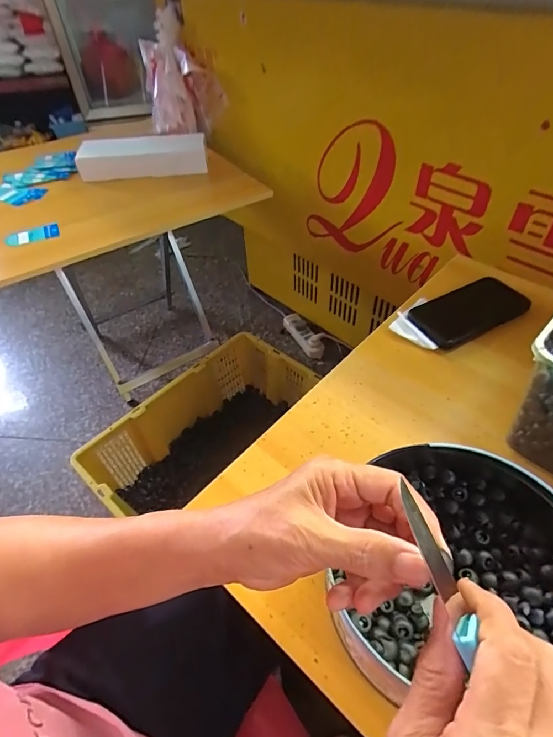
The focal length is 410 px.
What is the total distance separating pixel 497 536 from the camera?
1.123 ft

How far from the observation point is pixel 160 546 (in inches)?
10.06

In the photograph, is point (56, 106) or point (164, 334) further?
point (56, 106)

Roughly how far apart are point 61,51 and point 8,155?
114.6cm

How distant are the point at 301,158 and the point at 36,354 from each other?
3.590 feet

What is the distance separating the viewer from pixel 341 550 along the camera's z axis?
20.8 cm

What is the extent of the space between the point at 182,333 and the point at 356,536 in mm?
1259

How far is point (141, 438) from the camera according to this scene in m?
0.880

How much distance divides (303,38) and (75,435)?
3.740 feet

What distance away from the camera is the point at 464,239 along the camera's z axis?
0.702m

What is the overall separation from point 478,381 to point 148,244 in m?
1.516

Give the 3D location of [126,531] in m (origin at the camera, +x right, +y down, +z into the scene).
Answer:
(-0.099, 0.108, 0.270)

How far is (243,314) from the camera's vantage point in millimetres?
1396

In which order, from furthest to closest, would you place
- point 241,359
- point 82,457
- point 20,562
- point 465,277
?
point 241,359
point 82,457
point 465,277
point 20,562

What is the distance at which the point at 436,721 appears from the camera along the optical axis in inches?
7.00

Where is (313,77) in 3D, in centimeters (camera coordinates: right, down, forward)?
(10.2, -80.0, 113.1)

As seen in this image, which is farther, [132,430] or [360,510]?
[132,430]

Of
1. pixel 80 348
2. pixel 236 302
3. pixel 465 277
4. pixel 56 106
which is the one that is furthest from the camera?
pixel 56 106

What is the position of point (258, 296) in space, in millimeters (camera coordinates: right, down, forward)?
(-63, -248, 1415)

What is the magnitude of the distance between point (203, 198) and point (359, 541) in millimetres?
766

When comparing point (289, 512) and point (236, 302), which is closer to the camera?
point (289, 512)

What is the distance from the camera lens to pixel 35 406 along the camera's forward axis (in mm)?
1158

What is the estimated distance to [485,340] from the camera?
52.7 cm
